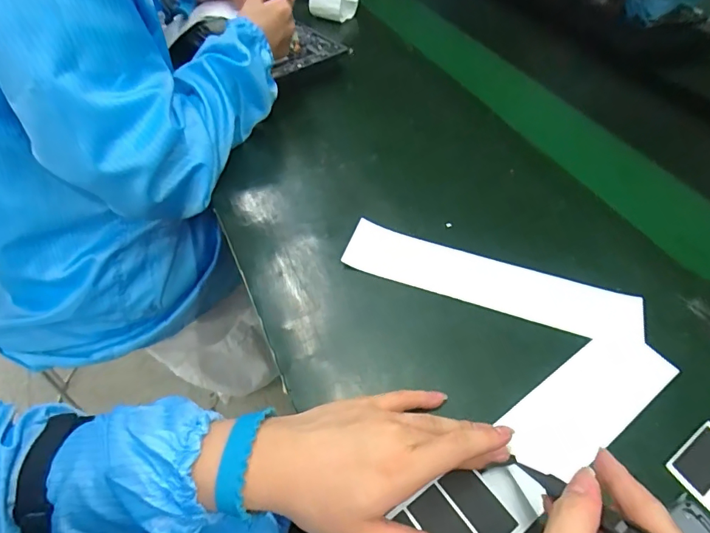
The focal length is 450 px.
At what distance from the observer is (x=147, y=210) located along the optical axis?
18.48 inches

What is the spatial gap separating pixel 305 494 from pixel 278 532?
9.54 inches

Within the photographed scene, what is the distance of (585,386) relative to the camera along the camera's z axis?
0.347 meters

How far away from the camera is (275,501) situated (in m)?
0.262

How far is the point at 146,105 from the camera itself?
0.410 meters

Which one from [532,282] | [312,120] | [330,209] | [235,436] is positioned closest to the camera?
[235,436]

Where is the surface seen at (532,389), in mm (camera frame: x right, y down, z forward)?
(136, 94, 343)

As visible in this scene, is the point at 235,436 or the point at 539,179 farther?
the point at 539,179

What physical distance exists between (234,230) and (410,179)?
0.665 ft

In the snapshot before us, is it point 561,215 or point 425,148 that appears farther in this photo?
point 425,148

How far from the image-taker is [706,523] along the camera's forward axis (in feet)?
0.861

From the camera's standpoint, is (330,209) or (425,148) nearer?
(330,209)

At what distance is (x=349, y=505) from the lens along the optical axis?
0.255 meters

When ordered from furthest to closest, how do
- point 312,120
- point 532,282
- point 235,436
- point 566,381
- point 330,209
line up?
point 312,120, point 330,209, point 532,282, point 566,381, point 235,436

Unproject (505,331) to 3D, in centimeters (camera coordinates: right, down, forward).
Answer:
(13.0, 5.6, 38.5)

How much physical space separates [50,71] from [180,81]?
0.480ft

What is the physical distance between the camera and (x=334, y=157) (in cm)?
53.9

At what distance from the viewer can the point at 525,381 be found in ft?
1.151

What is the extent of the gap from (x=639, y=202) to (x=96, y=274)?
753mm

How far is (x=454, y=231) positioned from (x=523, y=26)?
881 mm

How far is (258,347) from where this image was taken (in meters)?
0.956

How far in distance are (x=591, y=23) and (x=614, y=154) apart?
2.166 feet

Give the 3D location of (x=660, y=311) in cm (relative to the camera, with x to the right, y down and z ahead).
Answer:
(27.1, 4.0, 39.6)
